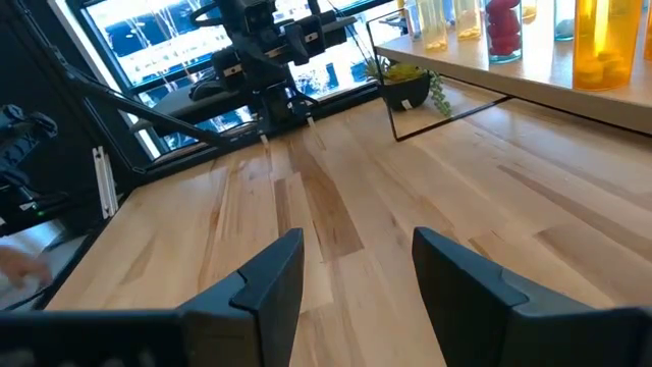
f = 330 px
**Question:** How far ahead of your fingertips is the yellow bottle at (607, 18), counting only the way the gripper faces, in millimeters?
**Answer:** About 65 mm.

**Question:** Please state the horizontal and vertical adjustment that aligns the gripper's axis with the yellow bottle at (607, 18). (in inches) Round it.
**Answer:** It's 4 in to the right and 3 in up in the gripper's frame.

